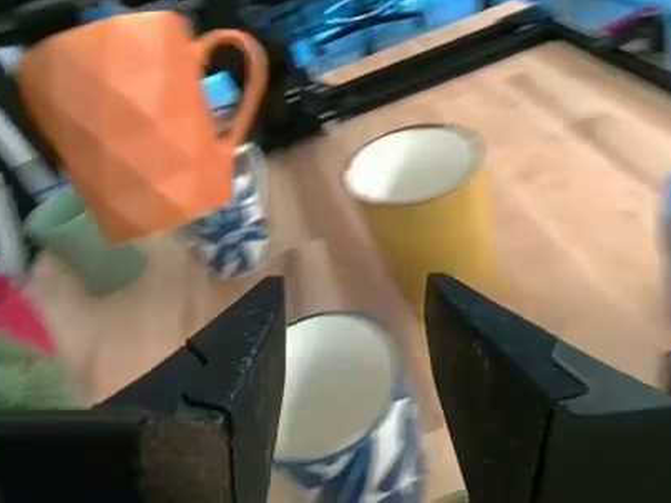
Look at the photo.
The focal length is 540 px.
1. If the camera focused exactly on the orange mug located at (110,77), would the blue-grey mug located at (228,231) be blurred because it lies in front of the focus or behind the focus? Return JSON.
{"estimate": "behind the focus"}
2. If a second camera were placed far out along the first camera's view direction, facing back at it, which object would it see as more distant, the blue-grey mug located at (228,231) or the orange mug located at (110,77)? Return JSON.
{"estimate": "the orange mug"}
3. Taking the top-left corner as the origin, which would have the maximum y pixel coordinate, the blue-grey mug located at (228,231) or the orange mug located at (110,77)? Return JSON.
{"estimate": "the blue-grey mug"}
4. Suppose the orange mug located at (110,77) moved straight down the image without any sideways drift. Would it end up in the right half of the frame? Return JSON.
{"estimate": "no"}
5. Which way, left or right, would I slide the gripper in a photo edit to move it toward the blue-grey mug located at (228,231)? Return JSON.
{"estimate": "left"}
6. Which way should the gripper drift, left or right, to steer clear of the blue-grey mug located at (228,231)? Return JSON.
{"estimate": "right"}
